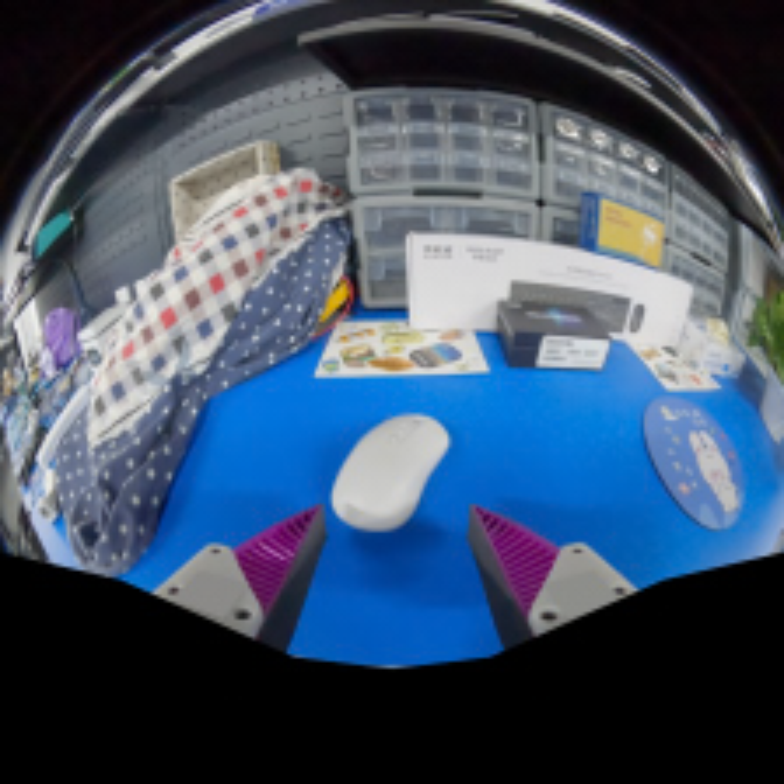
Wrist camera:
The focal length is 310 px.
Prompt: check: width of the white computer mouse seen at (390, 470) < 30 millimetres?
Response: Nope

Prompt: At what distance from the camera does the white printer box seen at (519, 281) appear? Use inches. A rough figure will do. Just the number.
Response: 15

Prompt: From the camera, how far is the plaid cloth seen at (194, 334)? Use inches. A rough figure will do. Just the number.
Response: 12

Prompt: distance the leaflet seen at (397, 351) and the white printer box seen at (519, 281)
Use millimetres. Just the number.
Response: 196

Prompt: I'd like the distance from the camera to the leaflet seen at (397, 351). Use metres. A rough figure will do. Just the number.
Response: 0.40

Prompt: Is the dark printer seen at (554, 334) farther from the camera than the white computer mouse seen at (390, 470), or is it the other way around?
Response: dark printer

